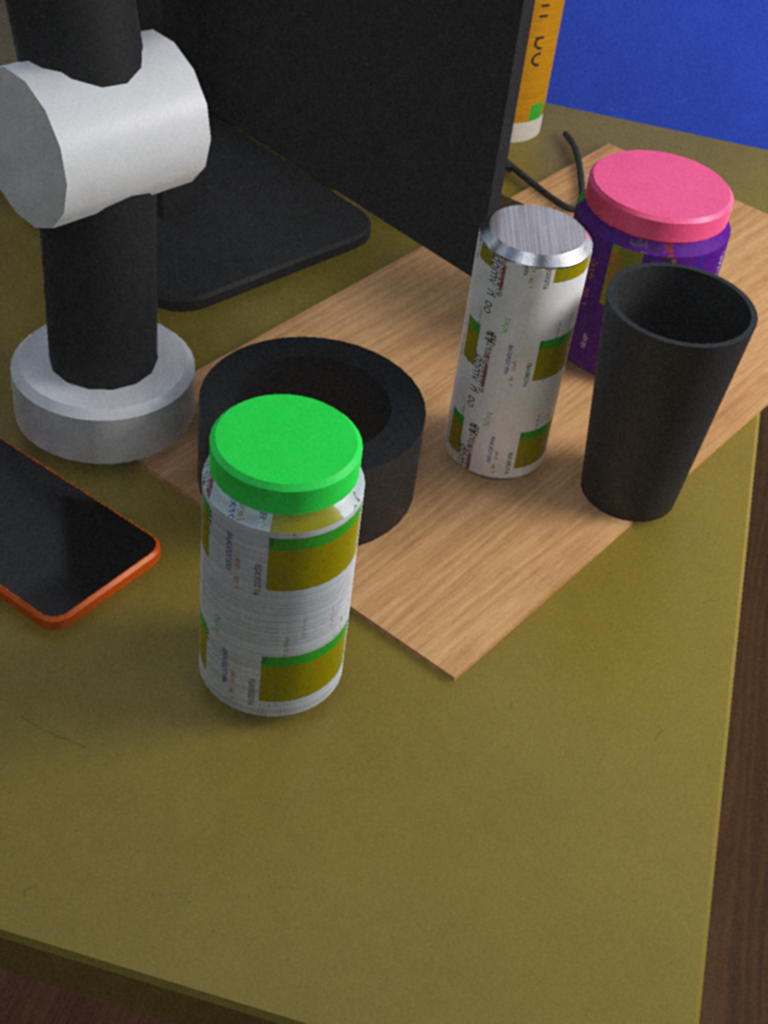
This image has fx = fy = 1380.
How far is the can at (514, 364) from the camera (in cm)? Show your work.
Physical span ~ 13.9 cm
Edge pixels: (495, 479), (541, 206)
Span in the image = sqrt((541 - 495)**2 + (479 - 206)**2) = 277 px
Distance from the camera = focal length * physical span / span in the image = 1380 * 13.9 / 277 = 69.2 cm
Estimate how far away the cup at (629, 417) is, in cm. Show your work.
Physical span ~ 12.7 cm
Edge pixels: (591, 502), (698, 269)
Span in the image = sqrt((698 - 591)**2 + (502 - 269)**2) = 256 px
Distance from the camera = focal length * physical span / span in the image = 1380 * 12.7 / 256 = 68.5 cm
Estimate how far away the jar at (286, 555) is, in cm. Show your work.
Physical span ~ 6.0 cm
Edge pixels: (201, 553), (355, 557)
Span in the image = sqrt((355 - 201)**2 + (557 - 553)**2) = 154 px
Distance from the camera = focal length * physical span / span in the image = 1380 * 6.0 / 154 = 53.8 cm
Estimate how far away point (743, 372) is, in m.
0.81
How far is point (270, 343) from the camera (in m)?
0.70
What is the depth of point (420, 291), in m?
0.84
